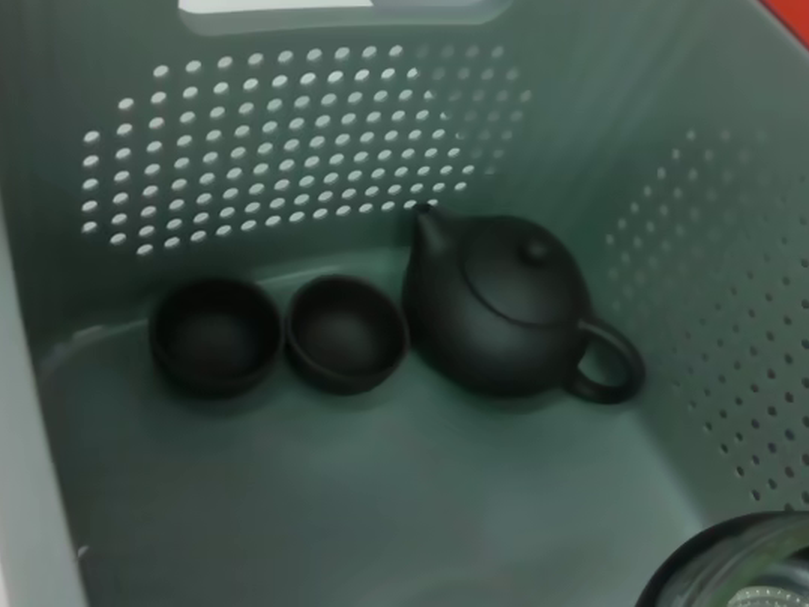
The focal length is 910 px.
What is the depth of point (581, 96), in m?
0.352
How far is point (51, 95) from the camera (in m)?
0.258
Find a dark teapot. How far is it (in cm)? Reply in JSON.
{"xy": [512, 311], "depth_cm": 35.2}
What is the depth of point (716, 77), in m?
0.320
